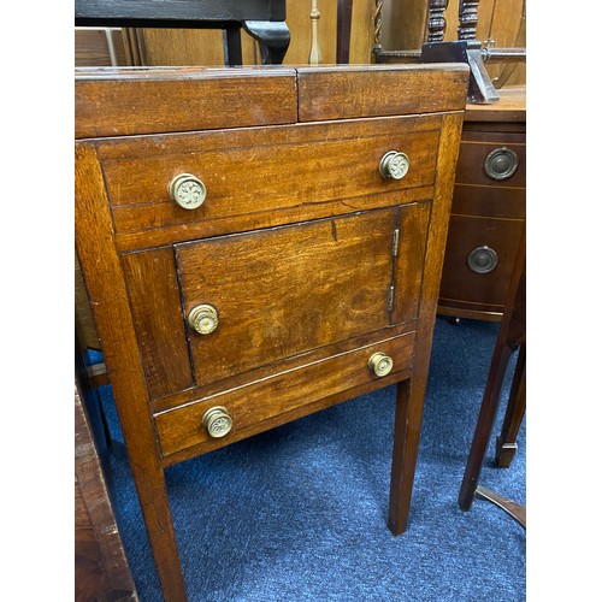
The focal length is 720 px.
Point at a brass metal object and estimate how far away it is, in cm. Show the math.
Pixel: (188, 190)
Endpoints: (172, 179), (202, 202)
Size in pixels = sqrt((202 - 172)**2 + (202 - 179)**2) = 38 px
Physical size ~ 4.2 cm
Depth = focal length * physical size / size in pixels = 720 * 4.2 / 38 = 79.6 cm
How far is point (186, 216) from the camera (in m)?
0.827
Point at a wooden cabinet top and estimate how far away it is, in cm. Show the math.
Pixel: (255, 96)
Endpoints: (75, 104), (465, 86)
Size in pixels = sqrt((465 - 75)**2 + (104 - 86)**2) = 390 px
Physical size ~ 43.5 cm
Depth = focal length * physical size / size in pixels = 720 * 43.5 / 390 = 80.3 cm
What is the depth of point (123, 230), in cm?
80.6
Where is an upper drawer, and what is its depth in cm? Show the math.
Pixel: (263, 173)
Endpoints: (108, 193), (436, 152)
Size in pixels = sqrt((436 - 108)**2 + (193 - 152)**2) = 331 px
Physical size ~ 38.6 cm
Depth = focal length * physical size / size in pixels = 720 * 38.6 / 331 = 84.0 cm
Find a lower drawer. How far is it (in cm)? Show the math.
Pixel: (282, 397)
Endpoints: (159, 441), (412, 352)
Size in pixels = sqrt((412 - 159)**2 + (441 - 352)**2) = 268 px
Physical size ~ 37.6 cm
Depth = focal length * physical size / size in pixels = 720 * 37.6 / 268 = 101.0 cm
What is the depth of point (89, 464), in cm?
90.1
